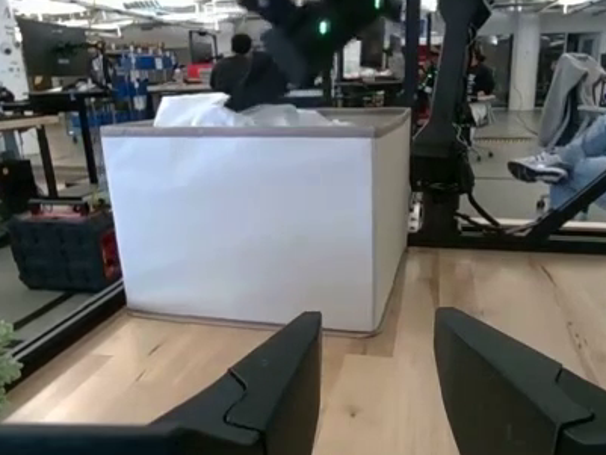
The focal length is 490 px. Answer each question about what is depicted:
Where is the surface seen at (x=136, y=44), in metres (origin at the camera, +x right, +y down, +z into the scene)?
(-1.608, -1.776, 4.923)

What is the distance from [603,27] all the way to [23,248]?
4906 mm

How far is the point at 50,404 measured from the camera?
1.365ft

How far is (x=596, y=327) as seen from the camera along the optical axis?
1.622 ft

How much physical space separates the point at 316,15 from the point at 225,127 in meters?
0.143

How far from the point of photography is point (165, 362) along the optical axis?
471mm

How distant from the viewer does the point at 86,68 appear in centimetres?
450.3

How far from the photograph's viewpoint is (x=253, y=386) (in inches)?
2.68

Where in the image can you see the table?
(514,331)

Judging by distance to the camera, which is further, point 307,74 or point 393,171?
point 393,171

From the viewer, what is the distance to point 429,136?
699 mm

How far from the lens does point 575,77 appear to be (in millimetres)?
3077

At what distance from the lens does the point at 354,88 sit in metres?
3.118

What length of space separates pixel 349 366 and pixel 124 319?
0.896 feet

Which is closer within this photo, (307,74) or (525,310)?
(307,74)

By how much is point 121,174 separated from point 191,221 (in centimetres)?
8.5

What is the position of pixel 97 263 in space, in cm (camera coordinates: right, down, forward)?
(-114.4, 20.5, 280.6)

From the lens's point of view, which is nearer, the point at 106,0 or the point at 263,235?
the point at 263,235
